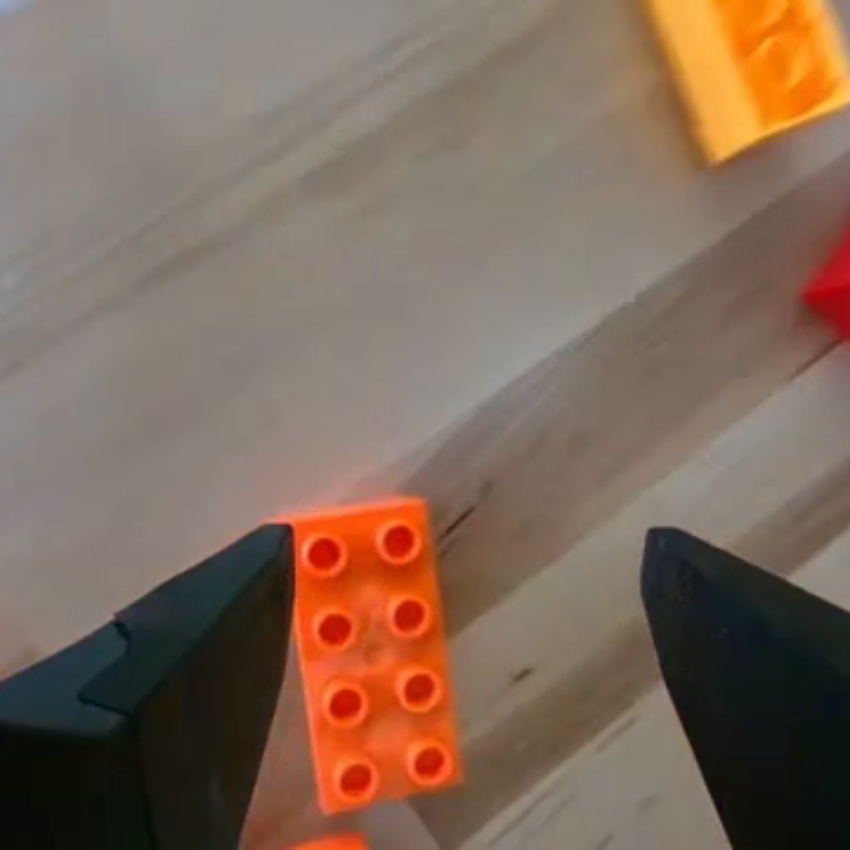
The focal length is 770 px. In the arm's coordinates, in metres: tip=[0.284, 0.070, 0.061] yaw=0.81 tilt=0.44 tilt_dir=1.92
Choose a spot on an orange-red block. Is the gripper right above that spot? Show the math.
Orange-red block: pixel (369, 624)
Going straight down, the gripper lands at: (413, 535)
Offset right in the picture ≈ -0.009 m
Offset up in the picture ≈ -0.020 m
Picture right, in the arm's axes = (cos(yaw), sin(yaw)) = (cos(0.81), sin(0.81)) = (0.689, 0.724)
Picture up, in the arm's axes = (-sin(yaw), cos(yaw)) = (-0.724, 0.689)
Move = offset right * picture right + offset up * picture up = -0.009 * (0.689, 0.724) + (-0.020) * (-0.724, 0.689) = (0.008, -0.020) m
New position = tip + move = (0.284, 0.070) + (0.008, -0.020) = (0.292, 0.050) m
Length of the move = sqrt(0.008^2 + (-0.020)^2) = 0.022 m
Lined up (within 0.02 m)? 0.022 >= 0.02, so no
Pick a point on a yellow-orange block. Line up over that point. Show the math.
Yellow-orange block: pixel (756, 50)
Going straight down, the gripper lands at: (413, 535)
Offset right in the picture ≈ 0.088 m
Offset up in the picture ≈ 0.115 m
Picture right, in the arm's axes = (cos(yaw), sin(yaw)) = (cos(0.81), sin(0.81)) = (0.689, 0.724)
Picture up, in the arm's axes = (-sin(yaw), cos(yaw)) = (-0.724, 0.689)
Move = offset right * picture right + offset up * picture up = 0.088 * (0.689, 0.724) + 0.115 * (-0.724, 0.689) = (-0.023, 0.143) m
New position = tip + move = (0.284, 0.070) + (-0.023, 0.143) = (0.261, 0.213) m
Length of the move = sqrt((-0.023)^2 + 0.143^2) = 0.145 m
Lined up before moving (within 0.02 m)? 0.145 >= 0.02, so no
